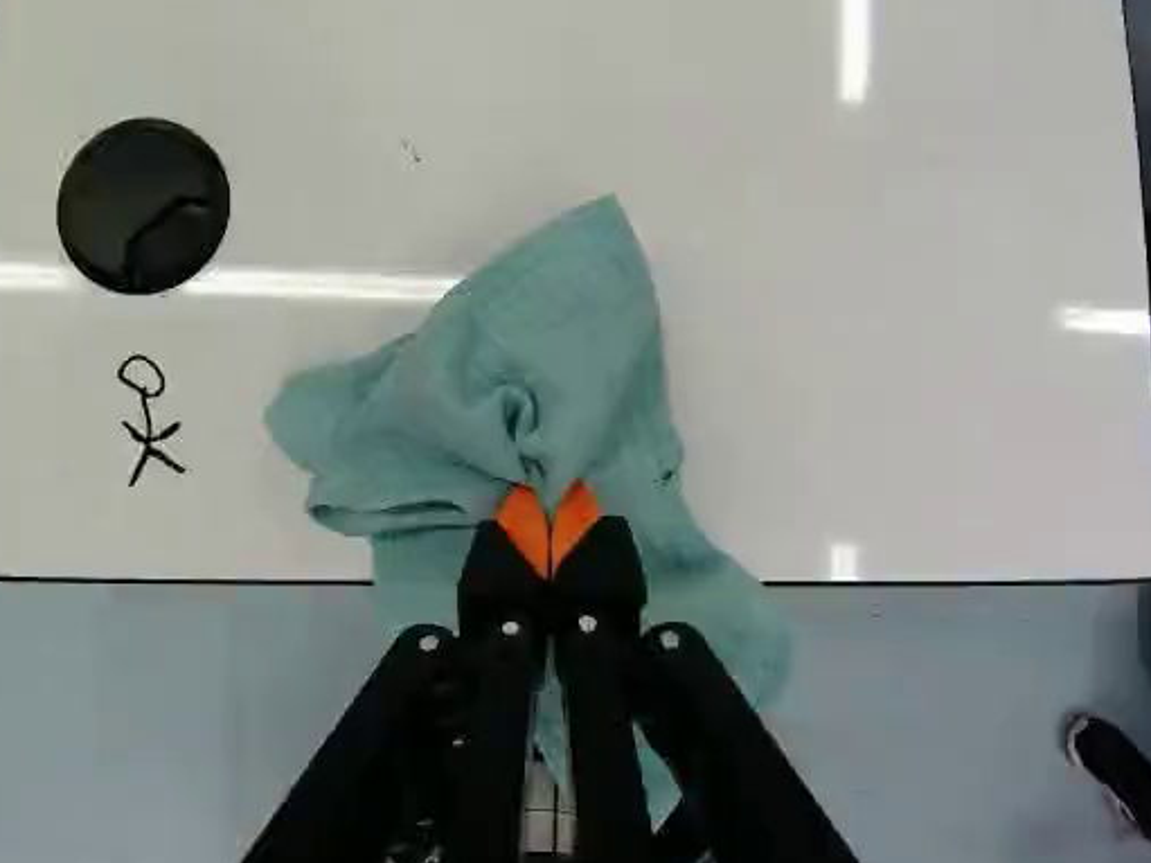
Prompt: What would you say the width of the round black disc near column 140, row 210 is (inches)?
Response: For the round black disc near column 140, row 210, the width is 3.5 inches.

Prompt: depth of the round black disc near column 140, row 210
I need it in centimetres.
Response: The round black disc near column 140, row 210 lies at roughly 27.1 centimetres from the camera.

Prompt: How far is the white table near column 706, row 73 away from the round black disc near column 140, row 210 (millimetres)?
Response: The distance from the white table near column 706, row 73 to the round black disc near column 140, row 210 is 294 millimetres.

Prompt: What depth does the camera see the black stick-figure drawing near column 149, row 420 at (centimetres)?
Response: The range from the camera to the black stick-figure drawing near column 149, row 420 is 27.0 centimetres.

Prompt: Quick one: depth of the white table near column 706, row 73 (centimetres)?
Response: The white table near column 706, row 73 sits 27.0 centimetres from the camera.

